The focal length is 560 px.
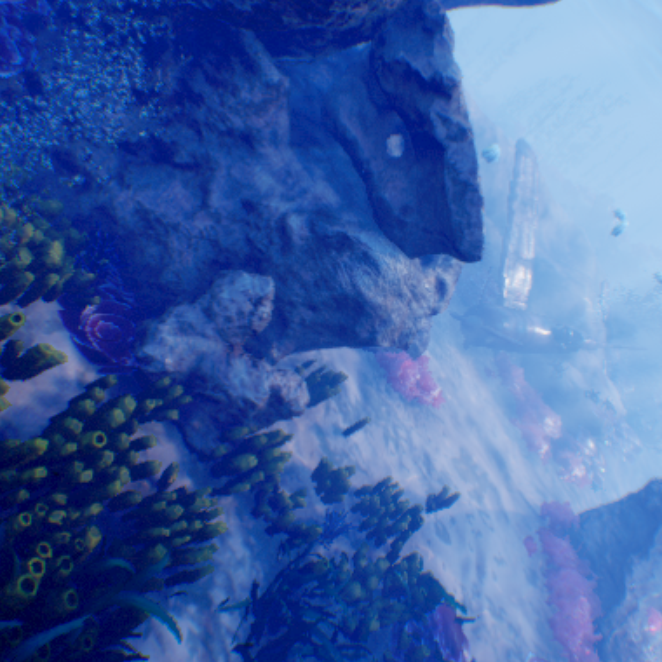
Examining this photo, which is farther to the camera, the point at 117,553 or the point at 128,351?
the point at 128,351

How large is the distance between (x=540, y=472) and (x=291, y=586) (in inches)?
406

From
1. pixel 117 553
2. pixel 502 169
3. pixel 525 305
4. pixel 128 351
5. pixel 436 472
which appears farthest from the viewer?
pixel 502 169

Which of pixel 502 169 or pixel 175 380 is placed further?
pixel 502 169

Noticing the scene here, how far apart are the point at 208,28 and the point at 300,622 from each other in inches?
276

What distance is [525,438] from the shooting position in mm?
15832

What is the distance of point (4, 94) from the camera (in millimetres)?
6416

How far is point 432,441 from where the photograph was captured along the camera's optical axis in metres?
11.6

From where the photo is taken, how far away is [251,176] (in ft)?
24.2

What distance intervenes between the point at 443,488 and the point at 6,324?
25.4ft

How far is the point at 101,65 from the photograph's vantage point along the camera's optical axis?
680 cm

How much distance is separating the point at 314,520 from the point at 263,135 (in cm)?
546

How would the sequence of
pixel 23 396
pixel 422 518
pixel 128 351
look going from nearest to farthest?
pixel 23 396 < pixel 128 351 < pixel 422 518

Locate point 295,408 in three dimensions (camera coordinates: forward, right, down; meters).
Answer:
(7.34, -0.41, 0.97)

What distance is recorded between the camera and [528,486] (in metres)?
14.1

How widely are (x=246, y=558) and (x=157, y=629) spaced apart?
1.56 metres

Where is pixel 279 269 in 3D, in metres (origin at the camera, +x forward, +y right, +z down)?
(7.49, -0.64, -0.84)

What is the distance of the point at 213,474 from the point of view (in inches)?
286

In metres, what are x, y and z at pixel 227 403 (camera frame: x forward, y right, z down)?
(7.01, -1.21, 0.85)

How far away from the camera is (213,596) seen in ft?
21.2

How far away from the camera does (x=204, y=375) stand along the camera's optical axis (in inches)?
269

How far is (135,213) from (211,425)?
2.81 meters

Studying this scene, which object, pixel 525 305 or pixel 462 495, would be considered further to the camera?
pixel 525 305
